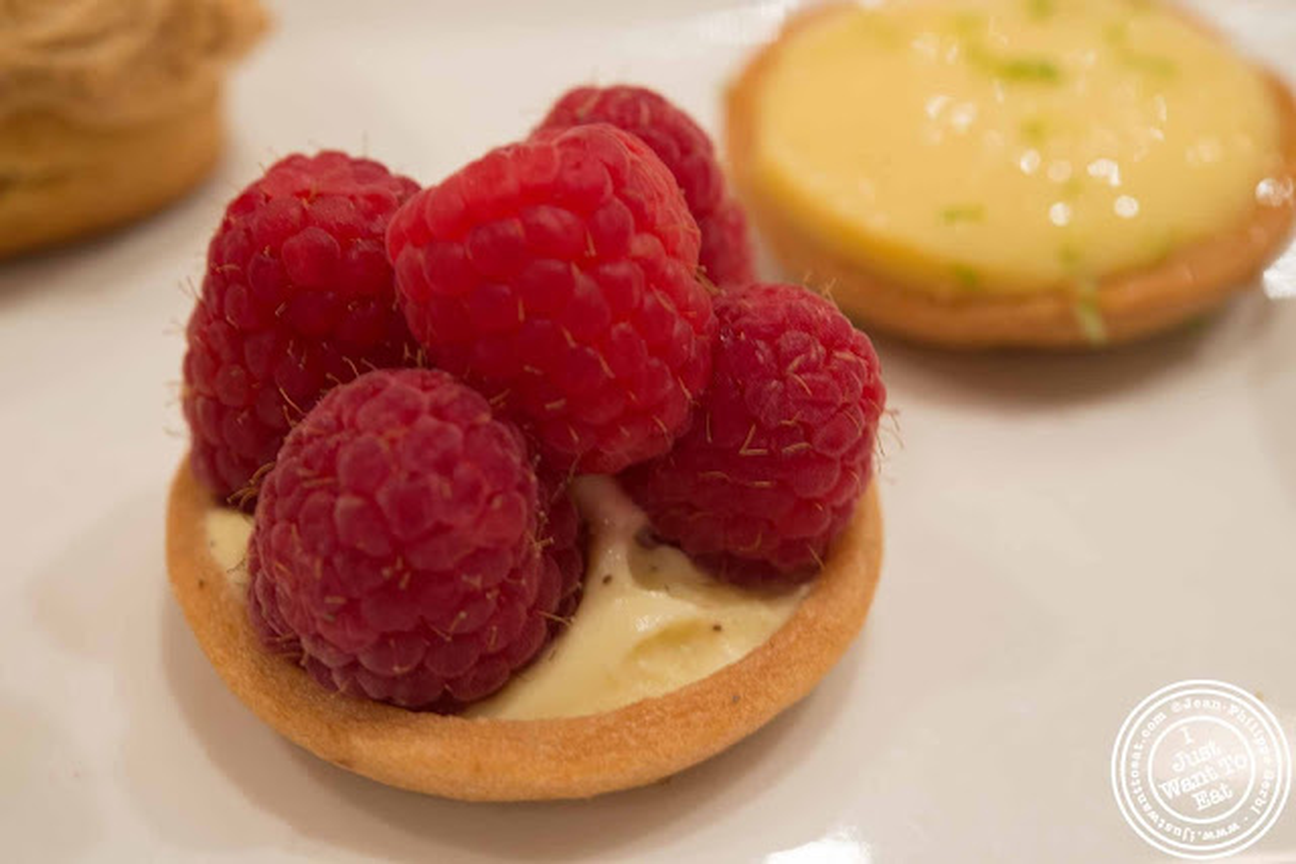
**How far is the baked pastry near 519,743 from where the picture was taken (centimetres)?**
Approximately 13.3cm.

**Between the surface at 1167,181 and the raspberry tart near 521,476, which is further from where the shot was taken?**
The surface at 1167,181.

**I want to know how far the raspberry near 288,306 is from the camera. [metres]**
Approximately 0.134m.

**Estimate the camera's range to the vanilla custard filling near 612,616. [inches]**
Approximately 5.4in.

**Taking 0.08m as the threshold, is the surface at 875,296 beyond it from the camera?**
Yes.

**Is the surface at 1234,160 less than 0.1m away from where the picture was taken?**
No.

